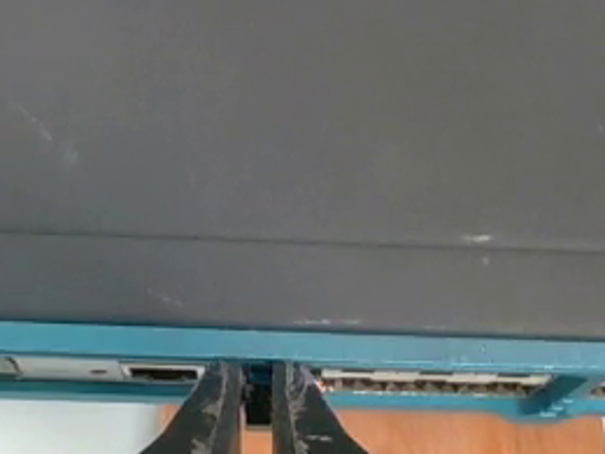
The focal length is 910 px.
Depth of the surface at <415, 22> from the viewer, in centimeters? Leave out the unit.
17.5
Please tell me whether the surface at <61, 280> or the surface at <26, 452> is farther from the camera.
surface at <26, 452>
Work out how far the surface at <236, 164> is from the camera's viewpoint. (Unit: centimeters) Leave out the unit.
15.9
